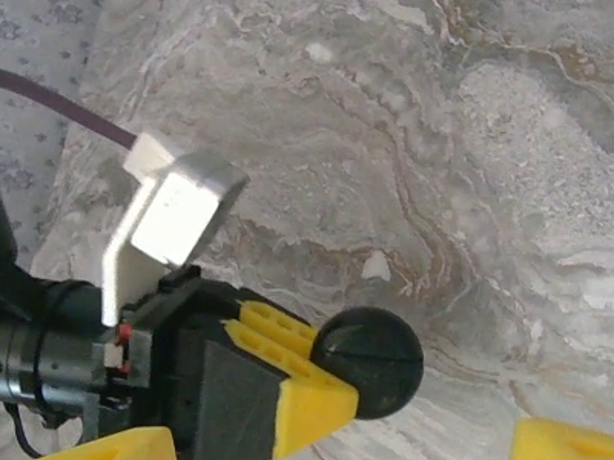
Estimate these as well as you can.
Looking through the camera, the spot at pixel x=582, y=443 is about 7.9 centimetres away.
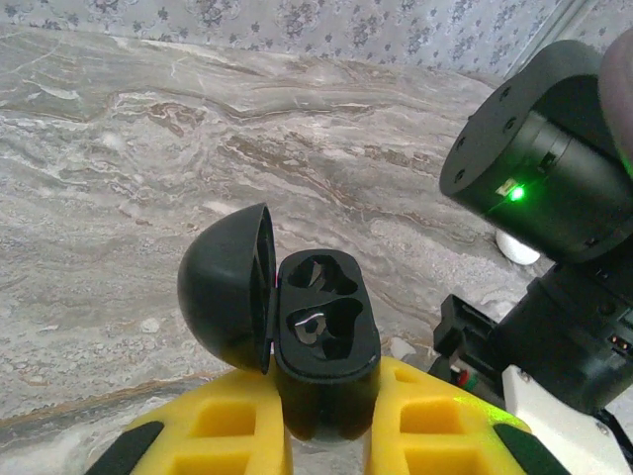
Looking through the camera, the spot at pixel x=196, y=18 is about 46.6 centimetres away.
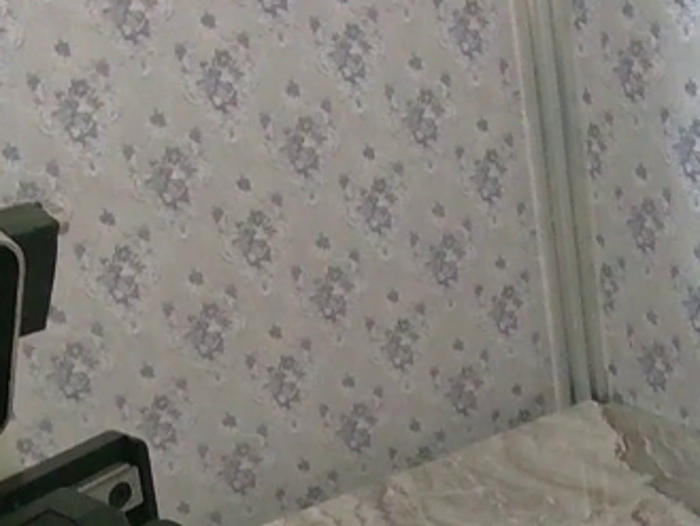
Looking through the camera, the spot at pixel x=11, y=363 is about 12.7 centimetres away.
